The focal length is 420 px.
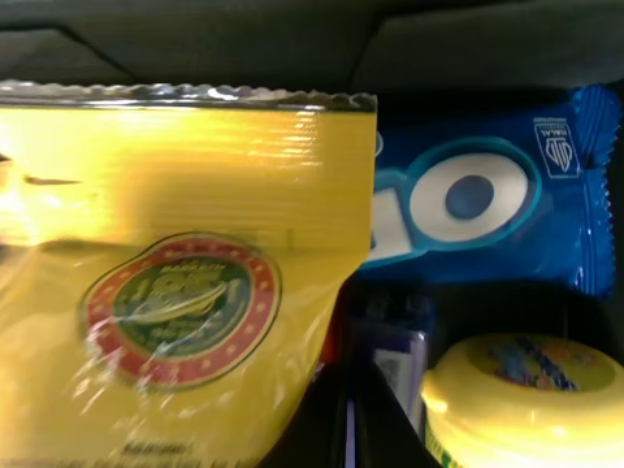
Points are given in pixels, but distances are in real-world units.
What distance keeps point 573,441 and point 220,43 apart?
108 millimetres

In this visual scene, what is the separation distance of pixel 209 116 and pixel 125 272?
2.7cm

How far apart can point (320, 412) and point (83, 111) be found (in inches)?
2.29

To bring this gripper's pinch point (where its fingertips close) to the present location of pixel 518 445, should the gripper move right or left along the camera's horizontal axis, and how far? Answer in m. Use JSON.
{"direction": "right", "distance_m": 0.040}

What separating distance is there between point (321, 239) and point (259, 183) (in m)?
0.01

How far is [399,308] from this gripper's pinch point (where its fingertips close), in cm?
2.1

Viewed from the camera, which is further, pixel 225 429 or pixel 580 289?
pixel 580 289

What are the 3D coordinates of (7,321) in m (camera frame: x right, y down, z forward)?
(-0.044, 0.013, 0.064)

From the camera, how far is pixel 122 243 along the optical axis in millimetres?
72

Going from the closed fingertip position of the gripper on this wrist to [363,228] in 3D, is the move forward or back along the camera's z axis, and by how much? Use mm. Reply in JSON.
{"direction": "back", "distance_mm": 23}

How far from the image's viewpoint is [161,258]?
6.9cm

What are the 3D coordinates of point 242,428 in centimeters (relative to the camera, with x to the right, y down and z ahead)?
(-1.0, 2.9, 6.5)

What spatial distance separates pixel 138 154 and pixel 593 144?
10.4cm

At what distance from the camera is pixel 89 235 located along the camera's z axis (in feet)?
0.23

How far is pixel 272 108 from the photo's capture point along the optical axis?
62mm

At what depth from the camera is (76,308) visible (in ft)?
0.21

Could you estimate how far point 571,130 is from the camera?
0.10 metres

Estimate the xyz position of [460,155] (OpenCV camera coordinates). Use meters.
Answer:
(0.034, -0.018, 0.094)

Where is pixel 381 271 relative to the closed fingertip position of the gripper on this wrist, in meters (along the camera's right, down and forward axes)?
(0.009, -0.025, 0.003)

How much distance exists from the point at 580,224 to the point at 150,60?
3.99 inches

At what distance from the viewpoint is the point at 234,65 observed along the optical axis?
7.2 cm

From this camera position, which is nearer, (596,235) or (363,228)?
(363,228)

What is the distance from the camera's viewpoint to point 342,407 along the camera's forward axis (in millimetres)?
76

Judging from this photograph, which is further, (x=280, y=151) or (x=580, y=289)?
(x=580, y=289)

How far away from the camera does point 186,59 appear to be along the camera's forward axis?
6.8 cm
